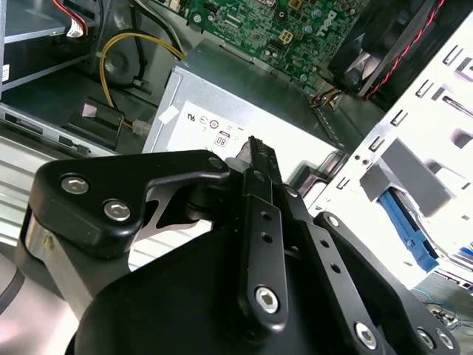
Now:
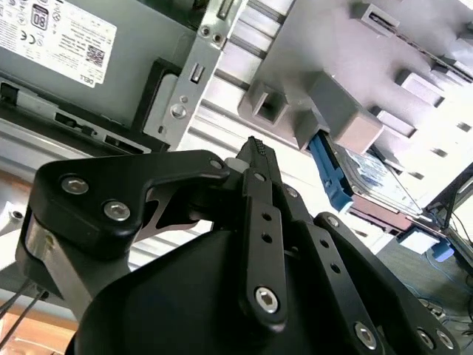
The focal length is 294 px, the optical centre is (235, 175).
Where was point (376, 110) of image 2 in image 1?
[435, 167]
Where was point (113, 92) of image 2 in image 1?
hidden
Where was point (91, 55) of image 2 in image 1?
hidden
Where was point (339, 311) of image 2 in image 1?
on the gripper
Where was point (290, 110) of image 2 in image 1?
hidden
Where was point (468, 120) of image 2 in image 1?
out of view
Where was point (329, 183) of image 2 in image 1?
[412, 242]
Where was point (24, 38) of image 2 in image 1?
hidden
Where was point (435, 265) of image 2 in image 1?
hidden
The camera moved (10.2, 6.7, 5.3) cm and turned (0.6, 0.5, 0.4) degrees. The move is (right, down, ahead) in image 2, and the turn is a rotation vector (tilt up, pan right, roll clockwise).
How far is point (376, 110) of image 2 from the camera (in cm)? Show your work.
In image 1: (435, 167)
Lens distortion: small
Corrected for the turn = (435, 167) rotated by (-0.6, -0.5, -0.4) degrees = (431, 169)
Disparity in y = 169 - 110 = 59 px
Pixels from centre = 169 - 175 = -6 px
Depth = (focal length * move down - pixels from centre * move ahead) / disparity = (294 * 6.7 - (-6) * 5.3) / 59 = (1969.8 - (-31.8)) / 59 = 2001.6 / 59 = 33.9 cm
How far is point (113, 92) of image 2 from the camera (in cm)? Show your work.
In image 1: hidden, so can't triangulate
Depth: about 18.9 cm
